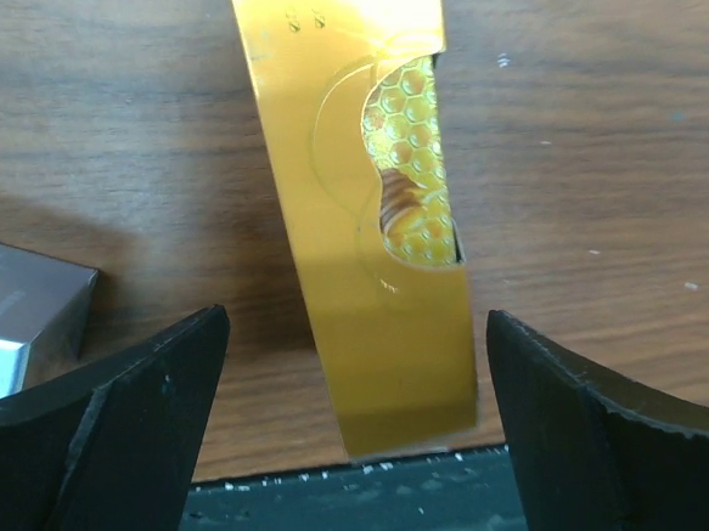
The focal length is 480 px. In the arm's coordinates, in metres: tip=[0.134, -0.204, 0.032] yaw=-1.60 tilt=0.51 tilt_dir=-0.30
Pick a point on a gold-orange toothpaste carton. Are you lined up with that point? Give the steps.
Gold-orange toothpaste carton: at (342, 26)
Spot straight below the gripper: (355, 321)
Error right in the image ≈ -0.005 m
Error up in the image ≈ 0.082 m
Image right, in the arm's axes = (cos(yaw), sin(yaw)) = (cos(-1.60), sin(-1.60)) = (-0.029, -1.000)
Image up, in the arm's axes = (-sin(yaw), cos(yaw)) = (1.000, -0.029)
Move = error right × image right + error up × image up = -0.005 × (-0.029, -1.000) + 0.082 × (1.000, -0.029) = (0.082, 0.003) m
Target = tip + move = (0.134, -0.204) + (0.082, 0.003) = (0.216, -0.201) m
Distance to move = √(0.082² + 0.003²) = 0.082 m
Lined up (within 0.02 m)? 0.082 ≥ 0.02, so no
